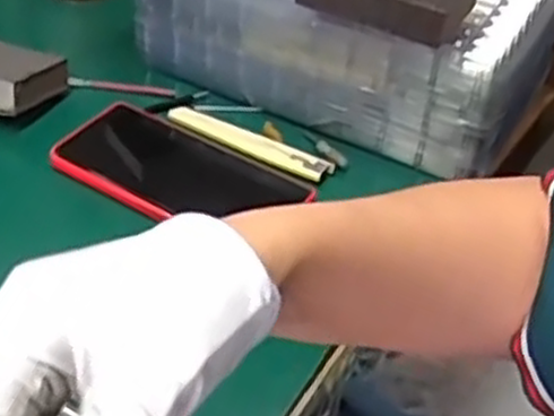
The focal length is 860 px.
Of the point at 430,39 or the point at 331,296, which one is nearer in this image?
the point at 331,296

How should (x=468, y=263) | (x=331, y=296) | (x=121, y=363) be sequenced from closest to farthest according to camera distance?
(x=121, y=363)
(x=331, y=296)
(x=468, y=263)

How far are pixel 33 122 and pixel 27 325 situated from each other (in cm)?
40.0

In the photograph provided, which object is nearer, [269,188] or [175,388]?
[175,388]

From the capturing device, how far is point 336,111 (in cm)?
59.6

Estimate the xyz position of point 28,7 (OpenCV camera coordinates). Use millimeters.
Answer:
(-214, -173, 723)

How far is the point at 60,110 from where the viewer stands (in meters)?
0.618

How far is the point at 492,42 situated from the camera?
55.4 centimetres

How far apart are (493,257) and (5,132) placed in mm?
375

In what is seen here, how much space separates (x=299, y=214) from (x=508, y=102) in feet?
0.902

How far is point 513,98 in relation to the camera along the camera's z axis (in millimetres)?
545

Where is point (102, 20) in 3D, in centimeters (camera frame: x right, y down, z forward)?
(-14.9, -16.0, 72.0)

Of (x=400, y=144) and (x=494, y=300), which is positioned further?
(x=400, y=144)

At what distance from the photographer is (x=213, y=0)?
0.595 m

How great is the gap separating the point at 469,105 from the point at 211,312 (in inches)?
13.12

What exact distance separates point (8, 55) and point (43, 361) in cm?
42.1

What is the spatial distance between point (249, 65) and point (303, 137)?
6.5cm

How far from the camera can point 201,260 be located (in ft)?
0.876

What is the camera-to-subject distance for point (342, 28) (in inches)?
21.85

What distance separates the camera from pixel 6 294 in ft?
0.808

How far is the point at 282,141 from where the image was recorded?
1.954ft

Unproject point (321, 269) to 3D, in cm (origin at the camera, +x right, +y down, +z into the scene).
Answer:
(1.6, 2.1, 30.8)

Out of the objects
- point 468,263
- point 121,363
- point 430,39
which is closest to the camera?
point 121,363
